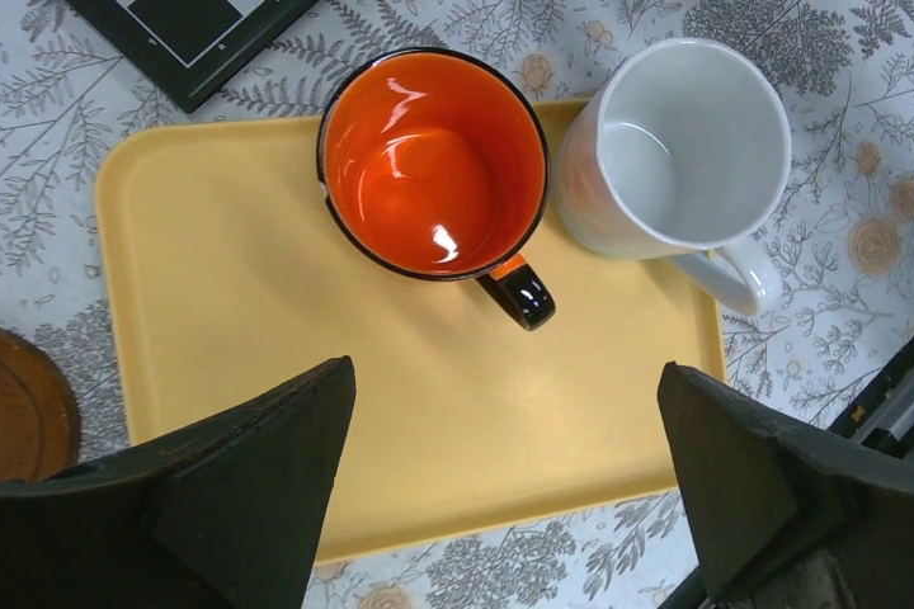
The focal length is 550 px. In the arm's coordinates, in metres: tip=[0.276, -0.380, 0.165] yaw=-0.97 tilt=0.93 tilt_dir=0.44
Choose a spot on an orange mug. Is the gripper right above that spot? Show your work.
Orange mug: at (433, 157)
Spot straight below the gripper: (454, 356)
Error right in the picture ≈ -0.013 m
Error up in the picture ≈ 0.103 m
Picture right, in the arm's axes = (cos(yaw), sin(yaw)) = (cos(-0.97), sin(-0.97)) = (0.565, -0.825)
Picture up, in the arm's axes = (-sin(yaw), cos(yaw)) = (0.825, 0.565)
Move = error right × picture right + error up × picture up = -0.013 × (0.565, -0.825) + 0.103 × (0.825, 0.565) = (0.078, 0.069) m
Goal = tip + move = (0.276, -0.380) + (0.078, 0.069) = (0.354, -0.311) m
Distance to move = √(0.078² + 0.069²) = 0.104 m
Lined up (within 0.02 m)? 0.104 ≥ 0.02, so no
